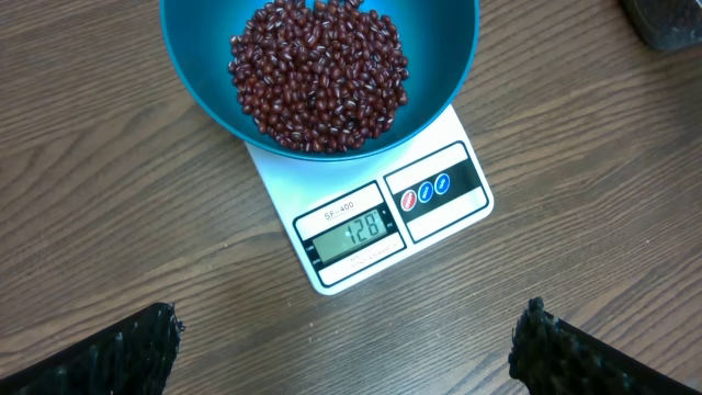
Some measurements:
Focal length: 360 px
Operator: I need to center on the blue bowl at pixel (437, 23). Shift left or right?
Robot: right
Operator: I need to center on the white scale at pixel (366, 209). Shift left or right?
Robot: right
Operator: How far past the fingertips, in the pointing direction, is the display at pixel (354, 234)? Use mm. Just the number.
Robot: 151
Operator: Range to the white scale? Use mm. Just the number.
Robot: 260
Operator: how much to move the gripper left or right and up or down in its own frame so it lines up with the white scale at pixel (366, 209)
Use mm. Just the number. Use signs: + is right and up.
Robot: [+11, -49]
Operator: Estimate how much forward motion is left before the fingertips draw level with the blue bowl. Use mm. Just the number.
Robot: 183
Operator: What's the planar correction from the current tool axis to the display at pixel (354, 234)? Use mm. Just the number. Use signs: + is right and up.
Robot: [+2, -65]
